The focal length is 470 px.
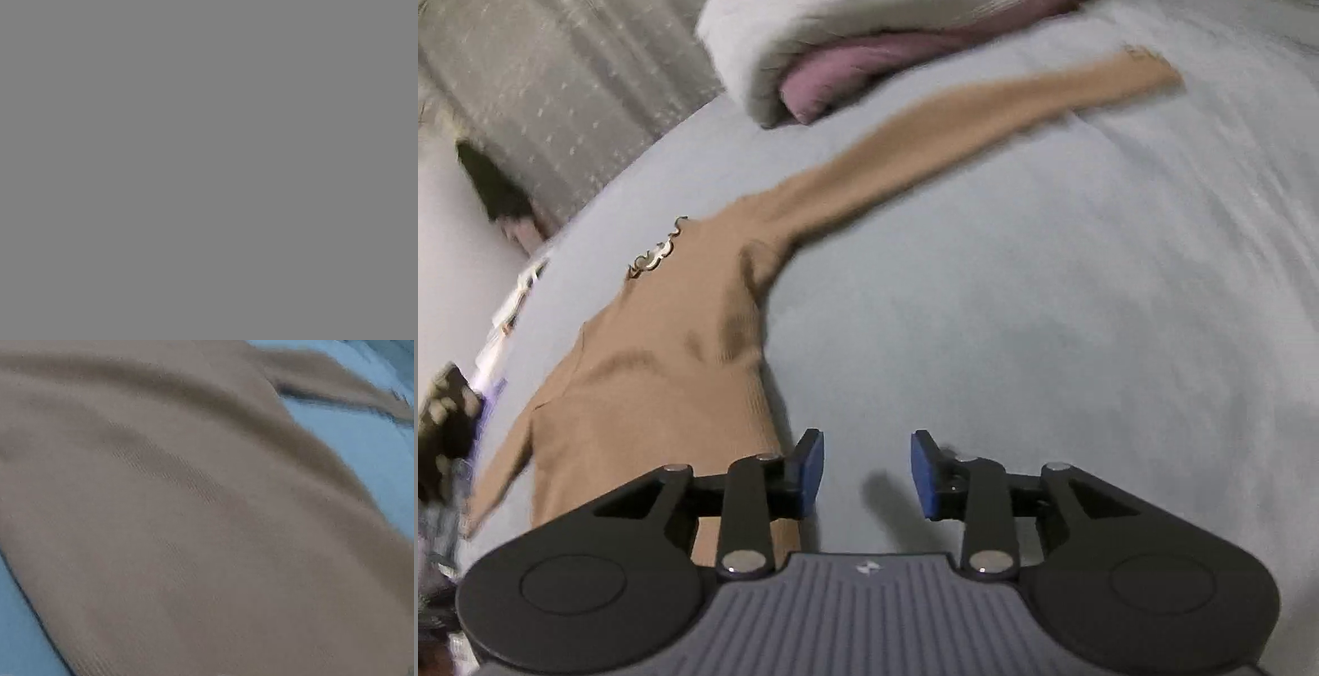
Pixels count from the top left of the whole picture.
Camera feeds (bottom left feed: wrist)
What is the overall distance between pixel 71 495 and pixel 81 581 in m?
0.054

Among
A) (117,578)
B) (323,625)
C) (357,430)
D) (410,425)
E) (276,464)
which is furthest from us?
(410,425)

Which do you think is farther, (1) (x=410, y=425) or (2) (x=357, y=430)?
(1) (x=410, y=425)

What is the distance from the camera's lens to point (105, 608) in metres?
0.197

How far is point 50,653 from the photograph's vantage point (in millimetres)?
176

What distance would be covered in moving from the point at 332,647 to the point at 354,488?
16.6cm

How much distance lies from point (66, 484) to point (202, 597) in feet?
0.302

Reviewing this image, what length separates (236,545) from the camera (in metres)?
0.265

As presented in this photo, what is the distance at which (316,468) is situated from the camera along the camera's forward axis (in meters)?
0.370

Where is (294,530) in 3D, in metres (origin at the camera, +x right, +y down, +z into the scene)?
(0.057, 0.013, 0.300)

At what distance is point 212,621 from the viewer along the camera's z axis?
220 mm

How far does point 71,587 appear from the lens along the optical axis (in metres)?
0.197

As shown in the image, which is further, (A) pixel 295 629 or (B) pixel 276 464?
(B) pixel 276 464

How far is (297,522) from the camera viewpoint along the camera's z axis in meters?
0.308

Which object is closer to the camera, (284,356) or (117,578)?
(117,578)

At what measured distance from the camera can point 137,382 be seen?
337 mm

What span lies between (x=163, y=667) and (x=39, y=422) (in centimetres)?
16.0

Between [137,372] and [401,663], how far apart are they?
274 millimetres

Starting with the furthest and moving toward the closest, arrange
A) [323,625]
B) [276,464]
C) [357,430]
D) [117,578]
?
[357,430]
[276,464]
[323,625]
[117,578]

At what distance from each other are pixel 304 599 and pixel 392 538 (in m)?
0.115

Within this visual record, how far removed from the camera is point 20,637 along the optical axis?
17.5cm

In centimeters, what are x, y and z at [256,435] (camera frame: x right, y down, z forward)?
(3.9, -5.6, 36.2)

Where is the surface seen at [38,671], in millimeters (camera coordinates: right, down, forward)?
(-66, 65, 168)
